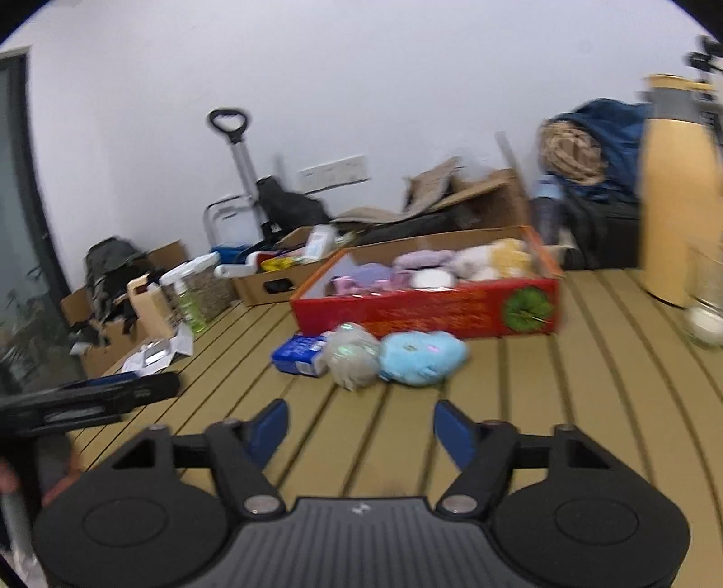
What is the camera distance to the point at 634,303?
1.117 feet

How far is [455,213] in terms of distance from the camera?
669mm

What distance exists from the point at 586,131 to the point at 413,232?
0.602 meters

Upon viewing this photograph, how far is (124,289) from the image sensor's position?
1.315 meters

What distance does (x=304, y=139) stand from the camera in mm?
1048

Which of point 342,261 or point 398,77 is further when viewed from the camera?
point 398,77

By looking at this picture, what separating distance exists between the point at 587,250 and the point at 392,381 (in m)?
0.399

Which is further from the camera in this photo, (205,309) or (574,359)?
(205,309)

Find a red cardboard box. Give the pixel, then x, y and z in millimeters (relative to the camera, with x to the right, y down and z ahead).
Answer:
(425, 308), at (70, -21, 371)

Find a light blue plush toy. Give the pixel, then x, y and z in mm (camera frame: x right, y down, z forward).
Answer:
[423,353], at (59, 26, 324)

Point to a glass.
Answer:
(705, 299)

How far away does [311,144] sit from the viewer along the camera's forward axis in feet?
3.448

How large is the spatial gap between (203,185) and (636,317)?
1.508m

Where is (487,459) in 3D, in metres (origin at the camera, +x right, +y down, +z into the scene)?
(0.030, 0.032, 0.073)

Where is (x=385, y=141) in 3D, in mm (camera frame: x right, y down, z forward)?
(74, -604, 979)

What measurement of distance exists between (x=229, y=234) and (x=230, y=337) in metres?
0.941

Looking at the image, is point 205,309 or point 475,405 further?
point 205,309

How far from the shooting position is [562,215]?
570 mm

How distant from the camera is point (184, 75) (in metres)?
0.990

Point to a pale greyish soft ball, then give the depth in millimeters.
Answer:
[353,351], 330 millimeters

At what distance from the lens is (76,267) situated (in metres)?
1.326
